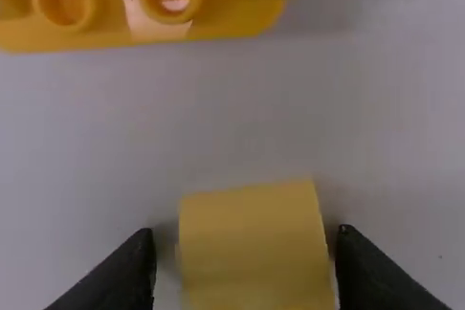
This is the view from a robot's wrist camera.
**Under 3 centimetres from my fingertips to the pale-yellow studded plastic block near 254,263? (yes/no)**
Yes

